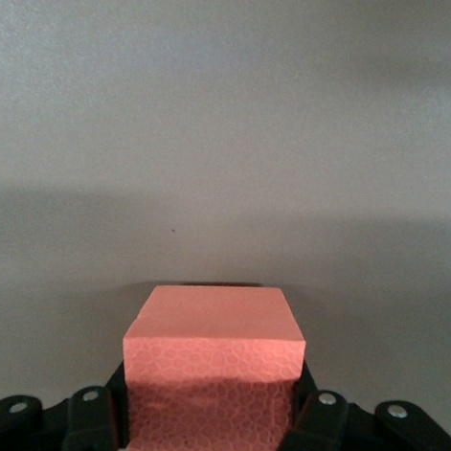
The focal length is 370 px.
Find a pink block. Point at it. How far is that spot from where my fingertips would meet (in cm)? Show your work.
Where the fingertips would meet: at (217, 374), depth ≈ 16.4 cm
Pink block: at (214, 353), depth ≈ 12.2 cm
Forward = object depth − fingertip depth = 12.2 − 16.4 = -4.2 cm
Right of the fingertips ≈ 0.2 cm
Down from the fingertips ≈ -2.3 cm
Distance = √(forward² + right² + down²) = √((-4.2)² + 0.2² + (-2.3)²) = 4.8 cm
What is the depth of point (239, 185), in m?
0.18
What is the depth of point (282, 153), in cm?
17.8
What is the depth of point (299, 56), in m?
0.17
